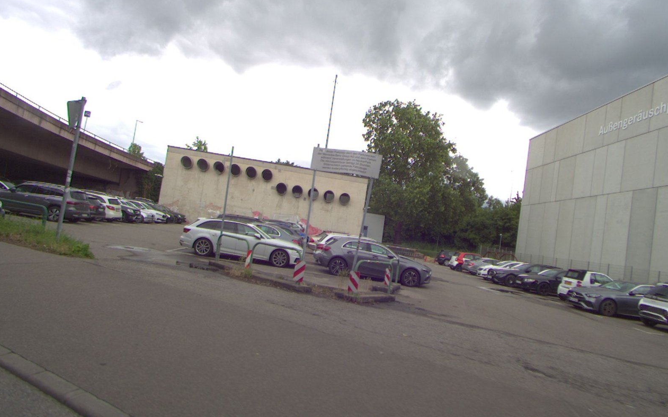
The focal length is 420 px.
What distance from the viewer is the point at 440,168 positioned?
48241mm

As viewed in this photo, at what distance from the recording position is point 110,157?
4892 centimetres

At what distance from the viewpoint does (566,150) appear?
43931 millimetres

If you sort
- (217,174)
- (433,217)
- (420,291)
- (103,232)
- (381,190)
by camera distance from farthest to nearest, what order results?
(433,217)
(381,190)
(217,174)
(103,232)
(420,291)

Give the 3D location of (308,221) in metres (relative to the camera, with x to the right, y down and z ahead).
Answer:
(-2.45, 1.16, 39.58)

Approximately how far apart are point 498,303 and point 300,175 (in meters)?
27.5

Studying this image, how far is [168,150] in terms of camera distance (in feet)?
128

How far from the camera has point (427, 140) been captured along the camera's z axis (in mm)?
48347

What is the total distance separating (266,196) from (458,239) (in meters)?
43.2

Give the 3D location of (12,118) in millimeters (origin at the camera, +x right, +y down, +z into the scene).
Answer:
(-26733, -7230, 35001)

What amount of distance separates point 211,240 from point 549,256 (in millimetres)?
39980

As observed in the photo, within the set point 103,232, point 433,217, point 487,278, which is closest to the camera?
point 103,232

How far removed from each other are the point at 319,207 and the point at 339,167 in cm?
2932

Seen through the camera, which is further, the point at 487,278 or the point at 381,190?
the point at 381,190

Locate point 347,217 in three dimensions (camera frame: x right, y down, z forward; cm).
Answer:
(125, 78, 3982)

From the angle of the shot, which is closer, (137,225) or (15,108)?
(137,225)

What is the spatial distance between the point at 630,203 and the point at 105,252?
3701cm

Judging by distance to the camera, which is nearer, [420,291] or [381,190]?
[420,291]

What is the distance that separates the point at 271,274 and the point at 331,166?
4291 millimetres

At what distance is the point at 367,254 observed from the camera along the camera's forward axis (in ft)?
50.6

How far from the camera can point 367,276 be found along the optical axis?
54.2 feet

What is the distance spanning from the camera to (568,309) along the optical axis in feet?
52.1

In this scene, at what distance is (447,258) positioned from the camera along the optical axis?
37.9m
